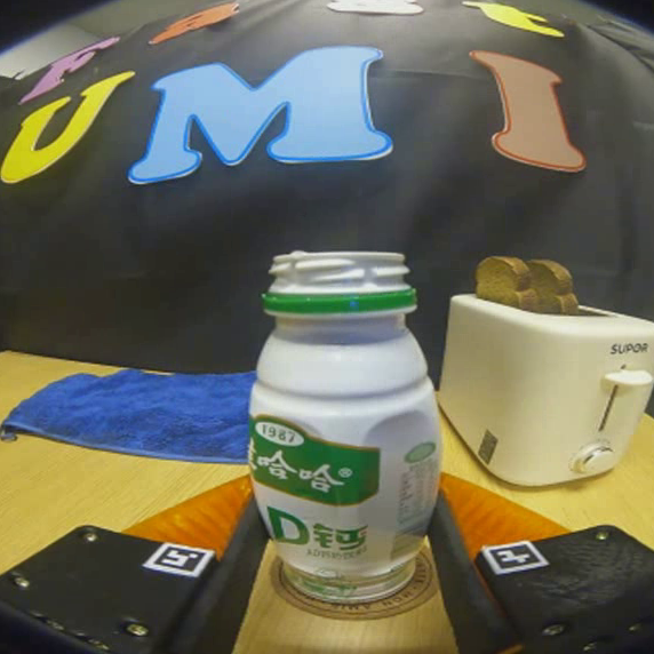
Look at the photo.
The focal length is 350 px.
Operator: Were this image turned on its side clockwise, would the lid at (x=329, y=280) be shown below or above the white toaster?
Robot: Above.
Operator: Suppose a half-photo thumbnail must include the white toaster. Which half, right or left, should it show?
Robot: Right.
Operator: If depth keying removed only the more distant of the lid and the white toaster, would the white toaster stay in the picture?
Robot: No.
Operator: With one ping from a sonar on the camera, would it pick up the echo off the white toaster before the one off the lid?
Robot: No.
